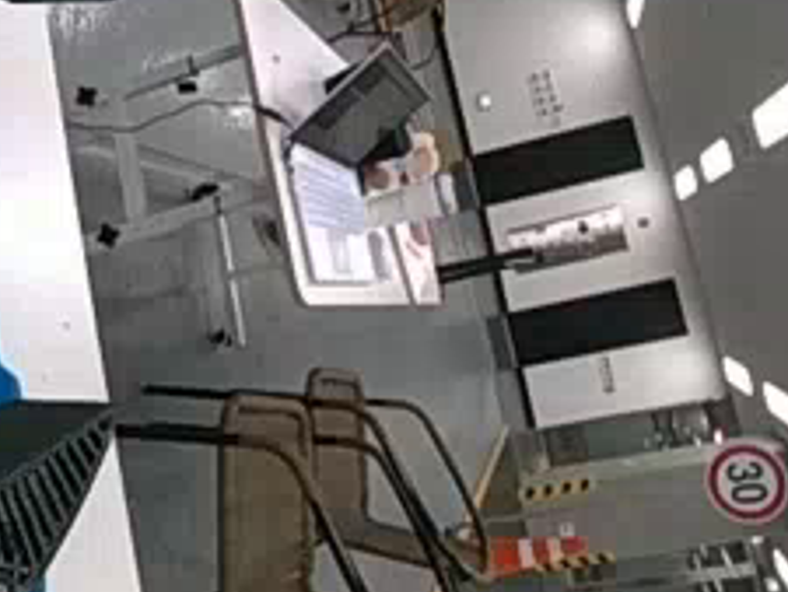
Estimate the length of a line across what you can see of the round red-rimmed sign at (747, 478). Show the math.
Real size: about 45.8 cm
Endpoints: (747, 446), (747, 523)
Size in pixels = 523 - 446 = 77 px
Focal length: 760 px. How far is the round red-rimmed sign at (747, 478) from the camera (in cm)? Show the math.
Depth = focal length * real size / size in pixels = 760 * 45.8 / 77 = 452.1 cm
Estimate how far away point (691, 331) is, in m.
8.720
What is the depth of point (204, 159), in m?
2.660
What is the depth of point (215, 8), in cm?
308.7
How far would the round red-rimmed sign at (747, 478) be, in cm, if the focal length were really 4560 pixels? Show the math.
Depth = focal length * real size / size in pixels = 4560 * 45.8 / 77 = 2712.3 cm
